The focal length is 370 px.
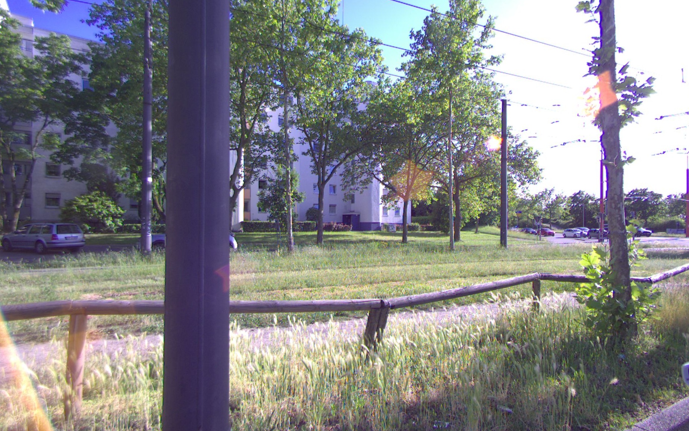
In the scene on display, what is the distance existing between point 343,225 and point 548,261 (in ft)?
116

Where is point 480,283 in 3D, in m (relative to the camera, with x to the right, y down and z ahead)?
(2.86, 1.37, 7.72)

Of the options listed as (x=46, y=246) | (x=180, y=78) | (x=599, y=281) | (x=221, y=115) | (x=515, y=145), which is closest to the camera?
(x=180, y=78)

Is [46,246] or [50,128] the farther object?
[50,128]

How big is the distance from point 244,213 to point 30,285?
126ft

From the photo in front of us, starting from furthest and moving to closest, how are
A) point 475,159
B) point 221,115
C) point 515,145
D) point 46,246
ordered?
point 515,145 → point 475,159 → point 46,246 → point 221,115

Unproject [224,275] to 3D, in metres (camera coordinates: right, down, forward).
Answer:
(-2.99, 1.45, 9.17)

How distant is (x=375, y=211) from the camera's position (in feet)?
172

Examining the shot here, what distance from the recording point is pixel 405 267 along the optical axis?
33.5ft

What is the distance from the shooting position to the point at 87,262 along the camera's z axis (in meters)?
11.4

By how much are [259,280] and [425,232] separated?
3942 cm

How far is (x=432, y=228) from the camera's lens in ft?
171

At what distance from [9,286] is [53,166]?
1564 inches

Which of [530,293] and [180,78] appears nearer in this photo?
[180,78]

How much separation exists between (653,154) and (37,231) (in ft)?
106

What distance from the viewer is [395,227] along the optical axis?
2105 inches

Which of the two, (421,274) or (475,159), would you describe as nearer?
(421,274)

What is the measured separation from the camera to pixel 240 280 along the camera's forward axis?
7.86 metres

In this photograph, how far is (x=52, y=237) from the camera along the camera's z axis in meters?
17.2

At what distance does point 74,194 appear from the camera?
35.8m

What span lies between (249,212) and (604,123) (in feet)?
145

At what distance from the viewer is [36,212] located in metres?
34.1

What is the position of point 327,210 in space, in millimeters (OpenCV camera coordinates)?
(-2395, -660, 52664)
